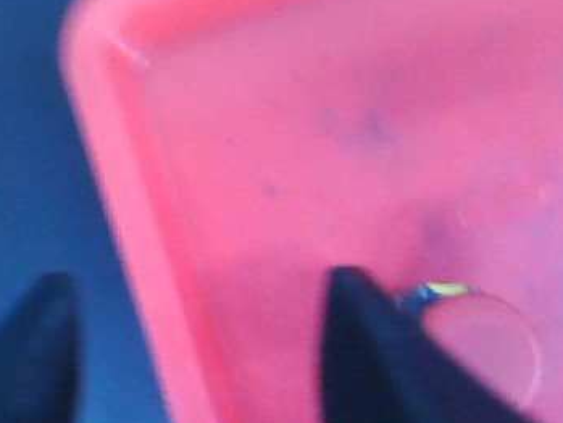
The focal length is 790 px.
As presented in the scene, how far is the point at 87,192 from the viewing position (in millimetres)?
325

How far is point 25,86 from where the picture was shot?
32.8cm

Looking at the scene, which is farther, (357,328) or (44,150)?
(44,150)

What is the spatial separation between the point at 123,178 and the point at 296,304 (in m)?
0.086

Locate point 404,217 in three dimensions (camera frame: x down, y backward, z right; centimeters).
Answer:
(0.2, -33.0, 4.9)

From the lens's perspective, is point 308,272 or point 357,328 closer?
point 357,328

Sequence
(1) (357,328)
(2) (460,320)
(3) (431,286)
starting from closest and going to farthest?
1. (1) (357,328)
2. (2) (460,320)
3. (3) (431,286)

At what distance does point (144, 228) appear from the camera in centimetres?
29.6

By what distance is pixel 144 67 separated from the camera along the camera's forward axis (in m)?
0.328

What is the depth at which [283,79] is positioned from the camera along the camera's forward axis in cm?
33.3

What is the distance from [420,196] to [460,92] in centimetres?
4.7

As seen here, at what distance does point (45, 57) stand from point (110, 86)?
0.150 feet

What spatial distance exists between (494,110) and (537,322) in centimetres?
8.5

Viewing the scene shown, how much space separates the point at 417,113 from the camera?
0.335 metres

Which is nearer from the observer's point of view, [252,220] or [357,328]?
[357,328]

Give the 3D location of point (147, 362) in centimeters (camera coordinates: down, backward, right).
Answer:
(5.9, -31.8, -5.3)

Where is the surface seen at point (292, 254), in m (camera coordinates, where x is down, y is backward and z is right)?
(0.017, -0.326, 0.004)

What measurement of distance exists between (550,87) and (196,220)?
15.7 cm

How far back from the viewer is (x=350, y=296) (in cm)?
16.0

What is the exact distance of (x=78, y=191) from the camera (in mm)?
325

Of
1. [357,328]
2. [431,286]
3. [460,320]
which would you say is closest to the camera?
[357,328]

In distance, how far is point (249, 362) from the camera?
12.58 inches
